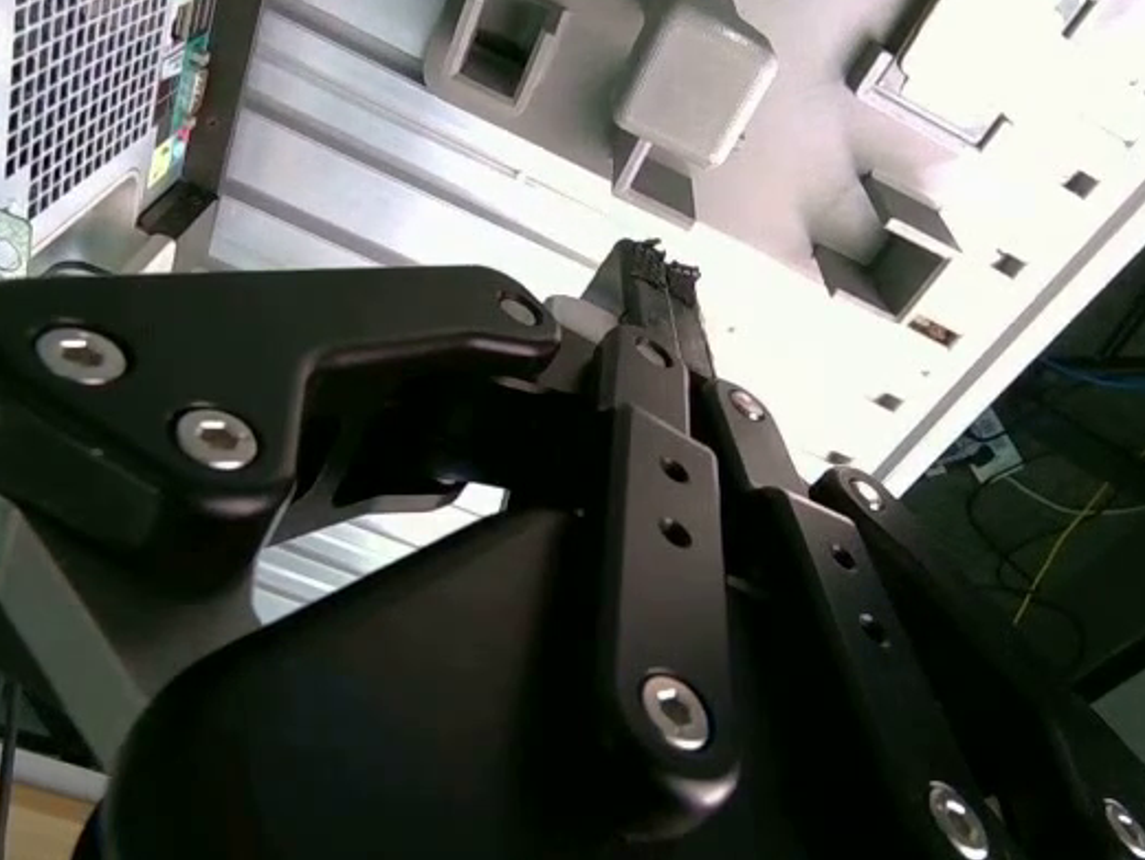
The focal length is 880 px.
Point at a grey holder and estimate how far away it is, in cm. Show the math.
Location: (917, 254)
Endpoints: (852, 298), (924, 201)
Apparent span = sqrt((924 - 852)^2 + (298 - 201)^2) = 121 px
Real span ≈ 4.6 cm
Distance from the camera = focal length * real span / apparent span = 880 * 4.6 / 121 = 33.5 cm
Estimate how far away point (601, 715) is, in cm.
6.8
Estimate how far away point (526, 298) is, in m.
0.123
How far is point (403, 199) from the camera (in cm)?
36.1
